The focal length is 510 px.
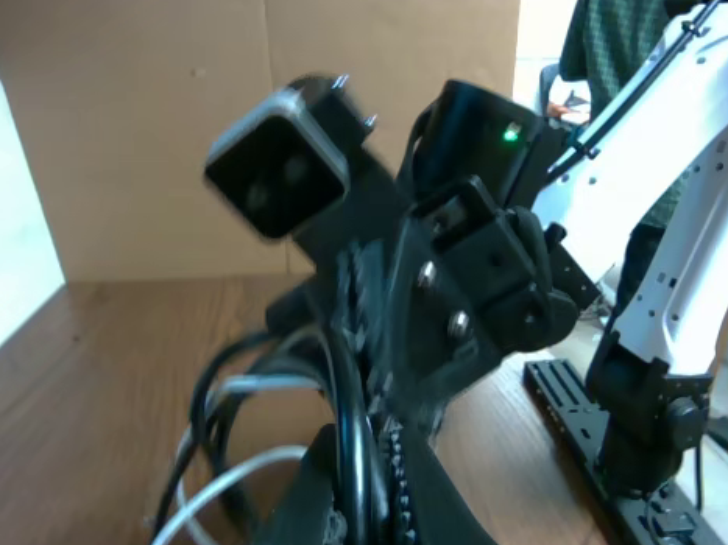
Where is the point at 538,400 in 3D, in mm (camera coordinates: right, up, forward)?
(216, -159, 621)

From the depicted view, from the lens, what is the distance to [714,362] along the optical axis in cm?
40.2

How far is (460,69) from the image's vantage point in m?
0.828

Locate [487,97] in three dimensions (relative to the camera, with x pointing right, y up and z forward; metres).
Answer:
(0.058, 0.083, 0.238)

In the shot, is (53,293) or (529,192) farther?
(53,293)

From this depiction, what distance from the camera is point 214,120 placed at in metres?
0.829

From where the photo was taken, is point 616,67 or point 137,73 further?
point 616,67

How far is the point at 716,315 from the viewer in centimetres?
37.8

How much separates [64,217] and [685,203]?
915 mm

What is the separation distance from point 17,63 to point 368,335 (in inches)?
34.88

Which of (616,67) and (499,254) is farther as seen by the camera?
(616,67)

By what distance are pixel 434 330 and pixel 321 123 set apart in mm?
84

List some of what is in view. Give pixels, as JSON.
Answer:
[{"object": "white cable", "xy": [217, 483]}, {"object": "black cable", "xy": [356, 380]}]

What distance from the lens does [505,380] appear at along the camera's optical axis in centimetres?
66.3

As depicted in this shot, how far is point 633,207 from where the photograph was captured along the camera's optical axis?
0.968 feet

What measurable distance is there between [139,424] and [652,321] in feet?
1.797

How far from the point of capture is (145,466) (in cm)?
53.6

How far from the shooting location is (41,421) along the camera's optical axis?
0.601 metres
